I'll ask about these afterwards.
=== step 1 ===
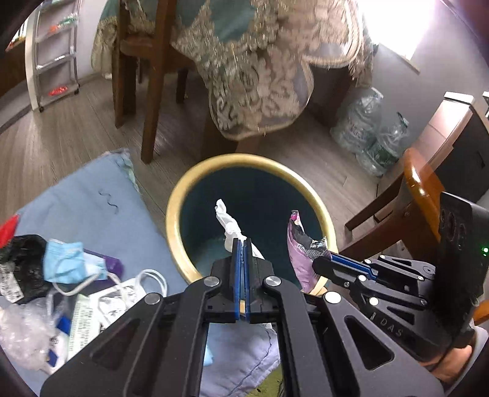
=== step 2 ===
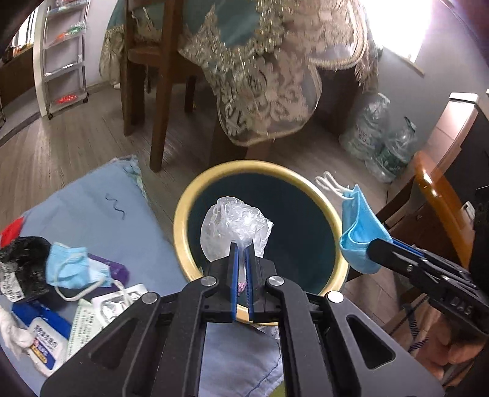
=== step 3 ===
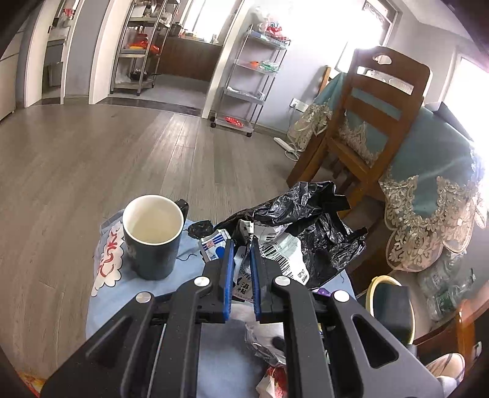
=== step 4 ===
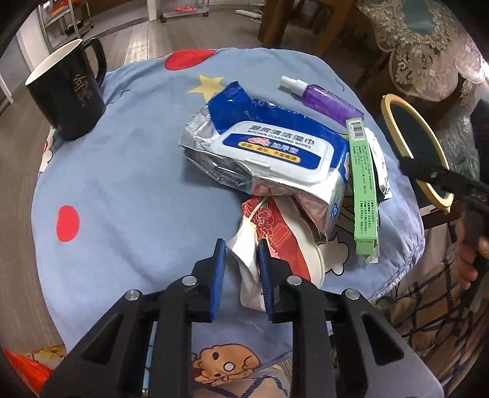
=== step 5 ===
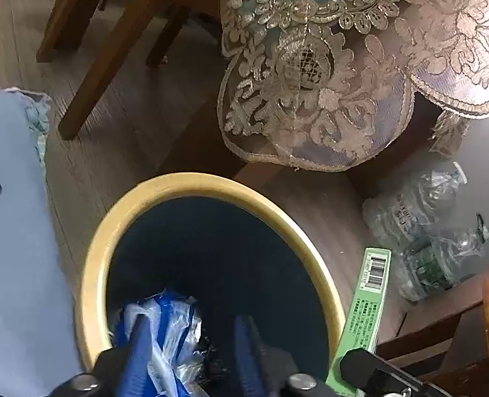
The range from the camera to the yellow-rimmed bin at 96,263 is 171 mm.
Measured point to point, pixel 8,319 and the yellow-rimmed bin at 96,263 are 68 mm apart.
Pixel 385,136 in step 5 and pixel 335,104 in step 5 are 59 mm apart.
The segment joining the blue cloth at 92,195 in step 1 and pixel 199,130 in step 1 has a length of 646 mm.
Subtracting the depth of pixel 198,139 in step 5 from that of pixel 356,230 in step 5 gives 787 mm.
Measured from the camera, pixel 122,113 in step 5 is 698 mm away.
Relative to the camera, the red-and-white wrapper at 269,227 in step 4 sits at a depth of 136 mm.
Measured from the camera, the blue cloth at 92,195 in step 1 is 225 mm away.
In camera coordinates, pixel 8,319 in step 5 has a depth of 135 mm.
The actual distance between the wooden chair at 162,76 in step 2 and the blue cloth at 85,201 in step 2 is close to 362 mm.
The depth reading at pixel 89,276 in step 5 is 163 mm.
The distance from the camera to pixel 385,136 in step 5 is 279 mm.
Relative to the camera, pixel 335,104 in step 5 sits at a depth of 271 mm.
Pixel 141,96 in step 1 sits 870 mm from the camera.
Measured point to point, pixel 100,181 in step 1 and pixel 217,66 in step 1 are 275 mm apart.
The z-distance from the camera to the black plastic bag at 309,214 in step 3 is 131 mm.
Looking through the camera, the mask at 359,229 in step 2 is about 134 mm away.
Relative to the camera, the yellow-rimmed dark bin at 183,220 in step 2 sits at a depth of 226 mm.
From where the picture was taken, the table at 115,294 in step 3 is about 209 mm away.
